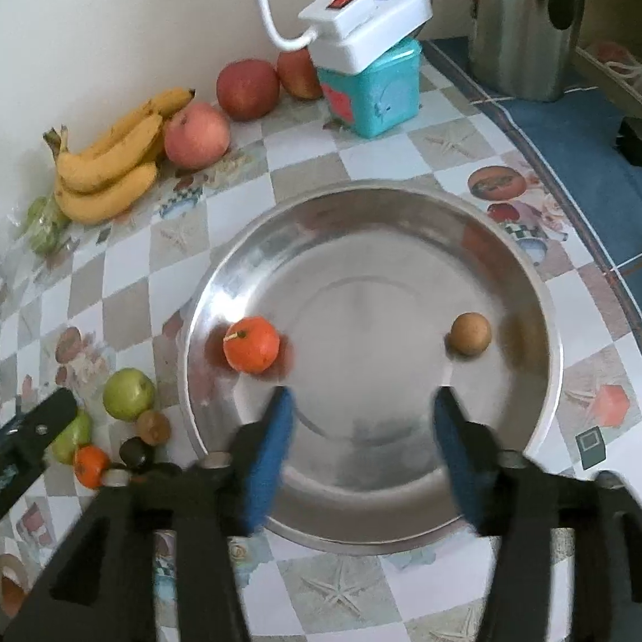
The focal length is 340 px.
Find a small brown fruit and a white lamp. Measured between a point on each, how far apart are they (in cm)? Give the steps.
Small brown fruit: at (468, 334), depth ≈ 19.0 cm
White lamp: at (350, 46), depth ≈ 18.6 cm
Offset in the image plane ≈ 20.6 cm
Depth offset = 19.0 - 18.6 = 0.4 cm
Total distance = sqrt(offset in the image plane^2 + depth offset^2) = sqrt(20.6^2 + 0.4^2) = 20.6 cm
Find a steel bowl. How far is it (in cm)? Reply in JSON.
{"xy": [530, 281], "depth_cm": 18.4}
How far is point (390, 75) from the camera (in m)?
0.23
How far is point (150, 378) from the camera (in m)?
0.23
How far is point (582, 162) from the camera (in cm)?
25.2
